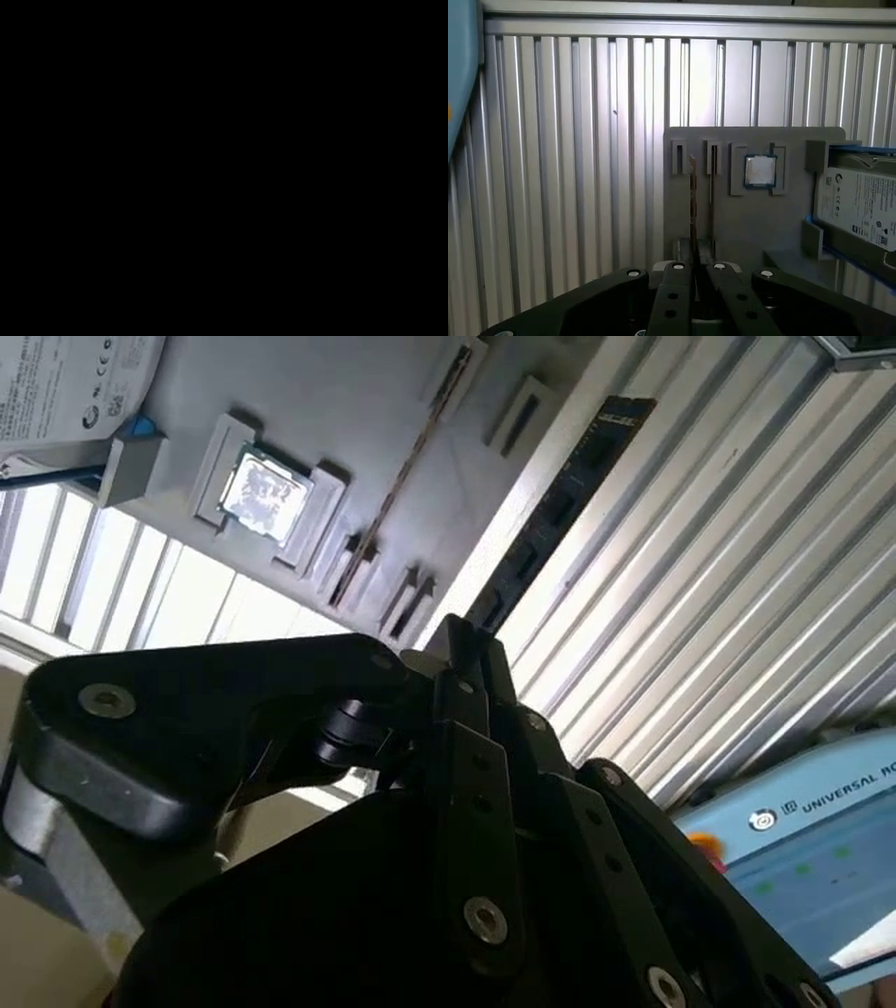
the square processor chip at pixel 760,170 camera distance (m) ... 0.297
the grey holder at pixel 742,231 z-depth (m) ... 0.316
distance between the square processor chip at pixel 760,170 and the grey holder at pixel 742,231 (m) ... 0.073
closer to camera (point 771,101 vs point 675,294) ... point 675,294
